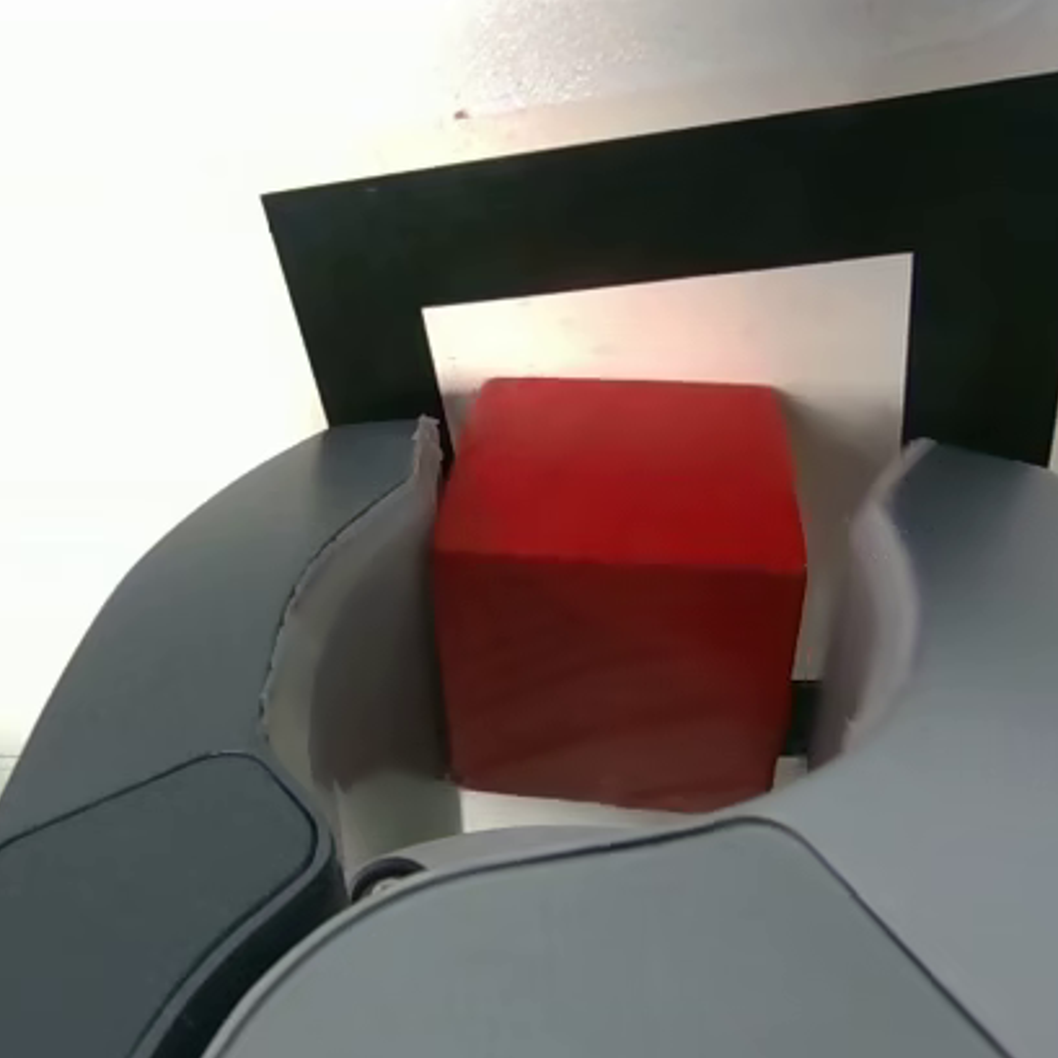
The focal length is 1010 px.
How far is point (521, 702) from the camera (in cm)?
11.8
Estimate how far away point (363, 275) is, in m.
0.136
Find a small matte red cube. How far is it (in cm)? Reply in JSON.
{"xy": [622, 562], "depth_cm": 10.7}
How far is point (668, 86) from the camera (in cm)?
11.4
